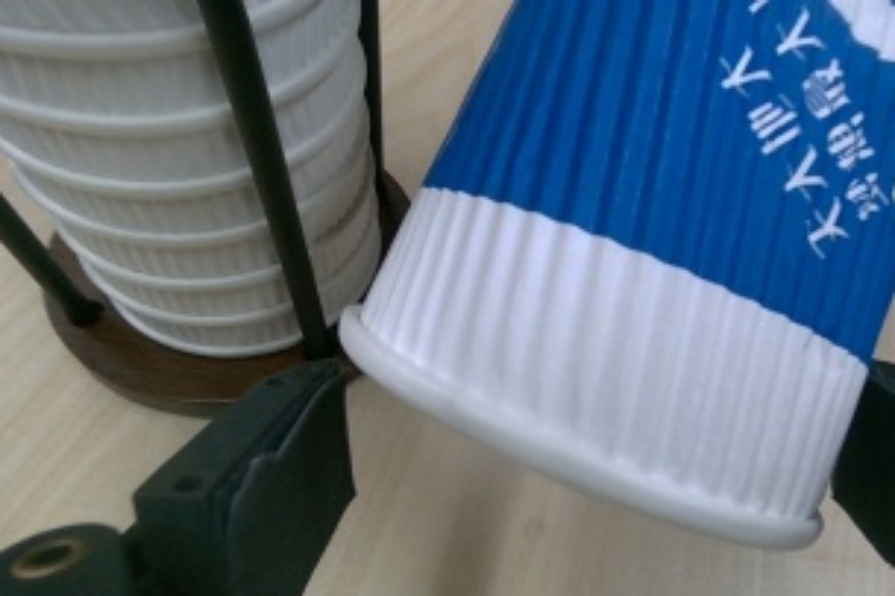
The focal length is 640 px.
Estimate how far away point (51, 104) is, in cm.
10.6
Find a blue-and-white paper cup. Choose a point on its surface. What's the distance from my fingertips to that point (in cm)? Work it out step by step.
Where the fingertips would meet: pixel (586, 394), depth ≈ 11.4 cm
Blue-and-white paper cup: pixel (623, 309), depth ≈ 6.7 cm
Ahead = object depth - fingertip depth = 6.7 - 11.4 = -4.7 cm
Right of the fingertips ≈ 0.0 cm
Down from the fingertips ≈ -1.2 cm
Total distance = √(ahead² + right² + down²) = √((-4.7)² + 0.0² + (-1.2)²) = 4.9 cm
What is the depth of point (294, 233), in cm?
13.5
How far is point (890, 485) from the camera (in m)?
0.08
